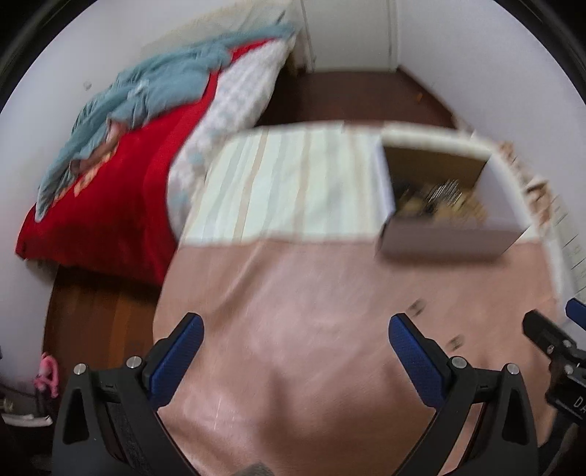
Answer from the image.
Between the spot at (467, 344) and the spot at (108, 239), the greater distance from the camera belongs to the spot at (108, 239).
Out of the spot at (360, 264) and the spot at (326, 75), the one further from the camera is the spot at (326, 75).
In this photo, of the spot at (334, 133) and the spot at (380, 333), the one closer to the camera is the spot at (380, 333).
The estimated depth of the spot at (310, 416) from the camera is 6.6 inches.
